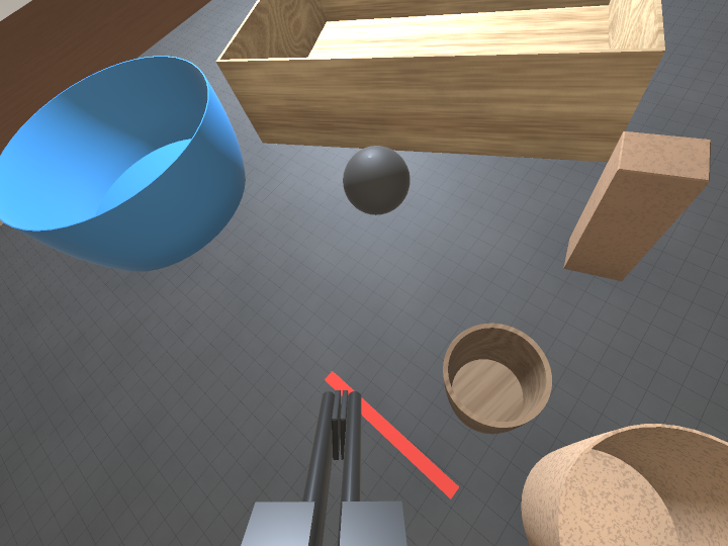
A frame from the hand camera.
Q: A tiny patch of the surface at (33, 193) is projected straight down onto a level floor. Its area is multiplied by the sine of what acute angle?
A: 4°
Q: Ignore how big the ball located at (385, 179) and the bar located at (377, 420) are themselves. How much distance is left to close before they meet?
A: 0.154m
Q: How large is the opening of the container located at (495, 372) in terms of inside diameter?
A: 0.057m
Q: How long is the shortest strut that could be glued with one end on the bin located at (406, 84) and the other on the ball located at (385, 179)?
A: 0.042m
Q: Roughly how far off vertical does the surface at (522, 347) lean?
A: 1°
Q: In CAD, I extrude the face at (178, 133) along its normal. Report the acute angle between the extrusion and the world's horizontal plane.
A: 19°
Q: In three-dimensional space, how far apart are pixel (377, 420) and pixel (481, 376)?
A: 0.088m
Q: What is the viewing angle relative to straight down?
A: 30°
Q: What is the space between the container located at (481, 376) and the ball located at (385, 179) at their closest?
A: 0.152m
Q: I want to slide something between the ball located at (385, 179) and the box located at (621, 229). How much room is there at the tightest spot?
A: 0.150m
